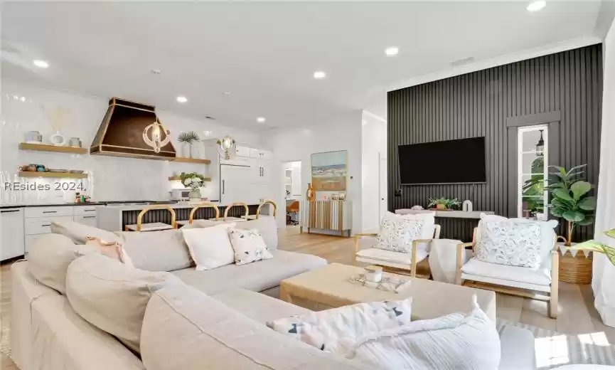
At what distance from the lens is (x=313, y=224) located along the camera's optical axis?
744 centimetres

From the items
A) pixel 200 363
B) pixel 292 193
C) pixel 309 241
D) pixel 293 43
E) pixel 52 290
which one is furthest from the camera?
pixel 292 193

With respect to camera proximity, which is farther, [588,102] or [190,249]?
[588,102]

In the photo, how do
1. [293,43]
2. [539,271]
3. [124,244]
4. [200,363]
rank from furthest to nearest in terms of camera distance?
[293,43] → [539,271] → [124,244] → [200,363]

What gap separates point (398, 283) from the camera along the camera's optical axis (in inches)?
83.9

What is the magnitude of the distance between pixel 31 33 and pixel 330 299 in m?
4.21

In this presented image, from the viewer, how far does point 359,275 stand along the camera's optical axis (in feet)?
7.79

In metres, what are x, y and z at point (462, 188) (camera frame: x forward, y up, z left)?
(4.84, -0.05, -2.44)

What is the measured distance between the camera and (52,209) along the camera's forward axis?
4863mm

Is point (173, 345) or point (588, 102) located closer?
point (173, 345)

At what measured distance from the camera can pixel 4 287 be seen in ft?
11.1

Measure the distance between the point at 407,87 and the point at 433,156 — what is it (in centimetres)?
131

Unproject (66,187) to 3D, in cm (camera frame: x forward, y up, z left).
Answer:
(554, -4, 435)

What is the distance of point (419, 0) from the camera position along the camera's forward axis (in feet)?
9.29

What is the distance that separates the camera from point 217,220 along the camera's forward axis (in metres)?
4.04

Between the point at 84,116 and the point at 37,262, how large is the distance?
17.4ft

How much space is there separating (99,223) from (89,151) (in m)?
2.50

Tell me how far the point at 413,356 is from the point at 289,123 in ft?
25.0

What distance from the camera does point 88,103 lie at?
577cm

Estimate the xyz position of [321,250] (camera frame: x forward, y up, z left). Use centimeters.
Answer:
(560, -119, -25)

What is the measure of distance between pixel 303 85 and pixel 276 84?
46 centimetres

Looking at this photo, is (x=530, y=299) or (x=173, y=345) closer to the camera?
(x=173, y=345)

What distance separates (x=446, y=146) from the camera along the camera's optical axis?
4949 millimetres
